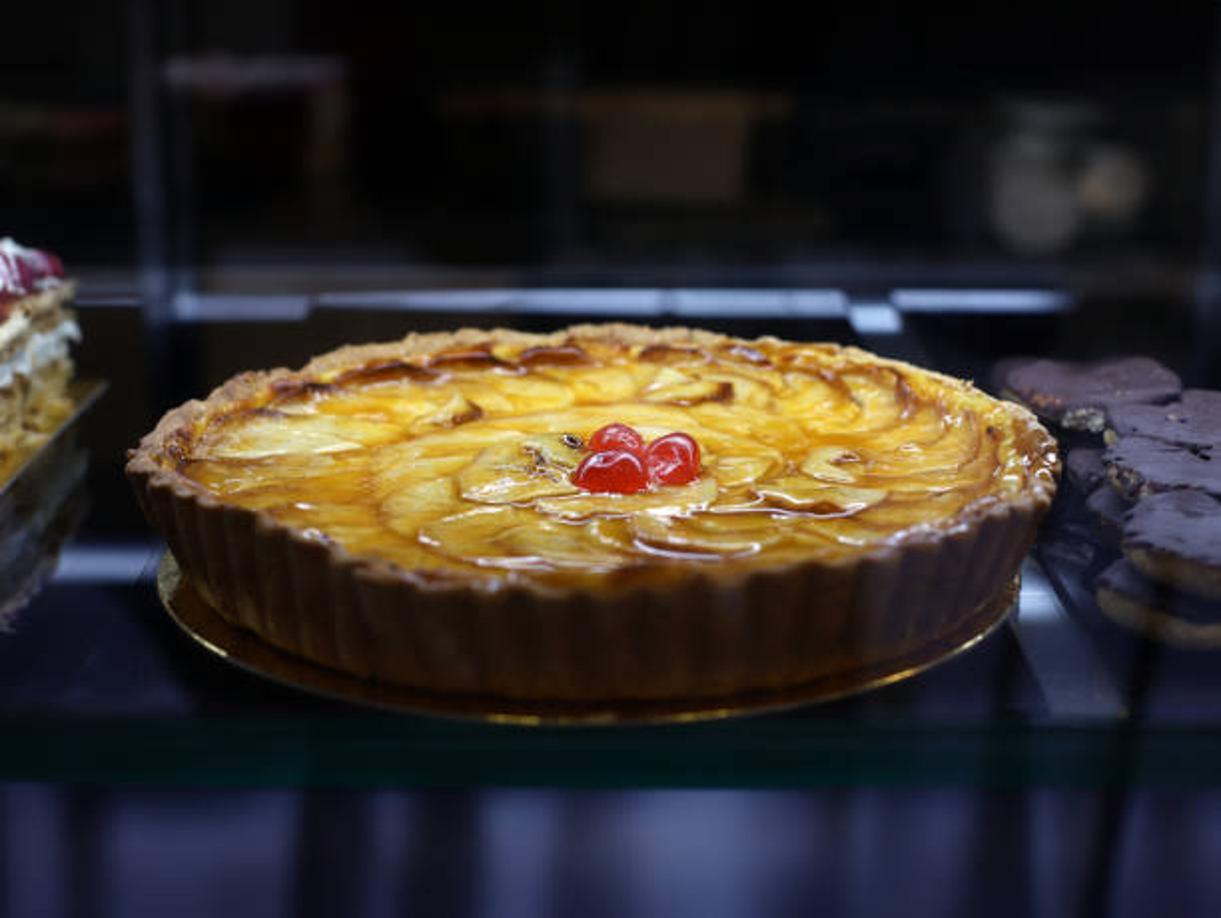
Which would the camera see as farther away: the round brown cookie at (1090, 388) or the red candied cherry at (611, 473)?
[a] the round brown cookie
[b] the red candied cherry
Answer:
[a] the round brown cookie
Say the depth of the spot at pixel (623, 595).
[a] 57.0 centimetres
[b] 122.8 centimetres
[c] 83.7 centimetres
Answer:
[a] 57.0 centimetres
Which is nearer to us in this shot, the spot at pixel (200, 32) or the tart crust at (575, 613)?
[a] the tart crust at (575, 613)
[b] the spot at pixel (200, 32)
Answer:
[a] the tart crust at (575, 613)
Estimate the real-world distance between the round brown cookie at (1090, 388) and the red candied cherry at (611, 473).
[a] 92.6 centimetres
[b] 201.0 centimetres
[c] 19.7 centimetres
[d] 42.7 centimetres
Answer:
[c] 19.7 centimetres
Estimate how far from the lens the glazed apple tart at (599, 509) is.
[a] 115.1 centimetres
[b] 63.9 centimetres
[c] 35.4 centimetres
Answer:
[b] 63.9 centimetres
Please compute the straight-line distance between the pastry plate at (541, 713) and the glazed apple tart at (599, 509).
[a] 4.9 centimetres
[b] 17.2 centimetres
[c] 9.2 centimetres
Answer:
[c] 9.2 centimetres
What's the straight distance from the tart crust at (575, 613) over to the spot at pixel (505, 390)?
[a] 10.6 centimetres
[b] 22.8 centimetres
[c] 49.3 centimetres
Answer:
[b] 22.8 centimetres
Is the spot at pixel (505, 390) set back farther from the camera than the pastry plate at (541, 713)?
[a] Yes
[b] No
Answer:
[a] Yes
